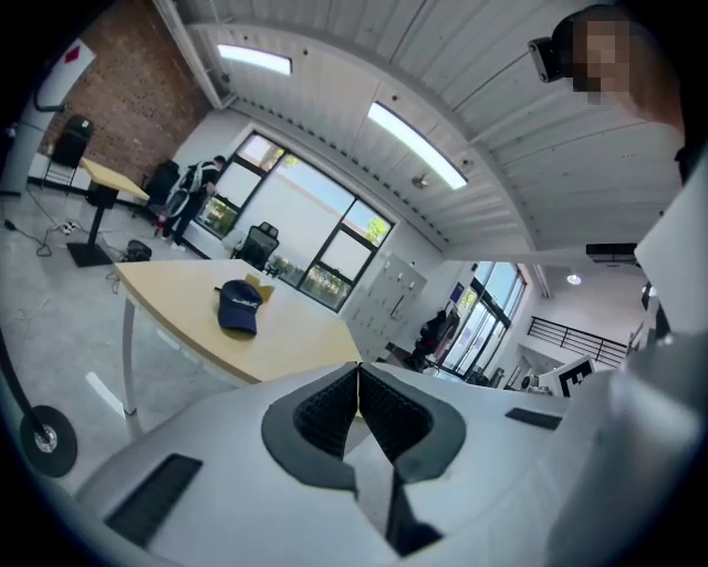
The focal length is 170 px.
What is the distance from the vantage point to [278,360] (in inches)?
17.93

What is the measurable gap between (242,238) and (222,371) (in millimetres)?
2931

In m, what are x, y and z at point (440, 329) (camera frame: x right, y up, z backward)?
(1.618, -0.913, -2.938)

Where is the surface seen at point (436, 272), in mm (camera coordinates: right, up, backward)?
(1745, 190, -3433)

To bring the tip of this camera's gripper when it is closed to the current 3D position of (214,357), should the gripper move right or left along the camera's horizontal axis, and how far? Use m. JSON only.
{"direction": "left", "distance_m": 0.351}

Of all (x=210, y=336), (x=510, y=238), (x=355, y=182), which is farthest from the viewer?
(x=355, y=182)

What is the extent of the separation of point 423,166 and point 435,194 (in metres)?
0.52

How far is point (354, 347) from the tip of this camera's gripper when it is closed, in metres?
0.92

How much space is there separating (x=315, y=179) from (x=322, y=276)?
1.88m

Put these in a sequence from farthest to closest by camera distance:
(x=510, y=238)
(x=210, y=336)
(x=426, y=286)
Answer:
(x=426, y=286) → (x=510, y=238) → (x=210, y=336)

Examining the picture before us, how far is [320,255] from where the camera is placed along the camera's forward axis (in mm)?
3087

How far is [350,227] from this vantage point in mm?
3162

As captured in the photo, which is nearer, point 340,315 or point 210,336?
point 210,336

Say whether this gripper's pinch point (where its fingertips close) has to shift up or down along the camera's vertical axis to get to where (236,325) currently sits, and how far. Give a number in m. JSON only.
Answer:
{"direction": "down", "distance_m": 0.073}

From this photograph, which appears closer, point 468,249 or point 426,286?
point 468,249

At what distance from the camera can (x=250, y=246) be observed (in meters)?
2.20

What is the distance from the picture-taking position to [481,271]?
4.11 metres

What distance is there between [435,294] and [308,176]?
356.8cm

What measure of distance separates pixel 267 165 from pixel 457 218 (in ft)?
11.73

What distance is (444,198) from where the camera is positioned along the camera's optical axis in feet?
7.27

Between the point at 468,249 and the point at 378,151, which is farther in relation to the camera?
the point at 468,249

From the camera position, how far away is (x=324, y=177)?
2921mm

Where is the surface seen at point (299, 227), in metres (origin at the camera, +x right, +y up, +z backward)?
(-1.048, 1.002, -2.931)

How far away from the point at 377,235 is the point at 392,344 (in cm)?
230.4

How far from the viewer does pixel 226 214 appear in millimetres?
2543

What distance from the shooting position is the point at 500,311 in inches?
181.22

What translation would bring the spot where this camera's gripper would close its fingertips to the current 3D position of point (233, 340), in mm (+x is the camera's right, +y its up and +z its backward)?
(-353, -113, -289)
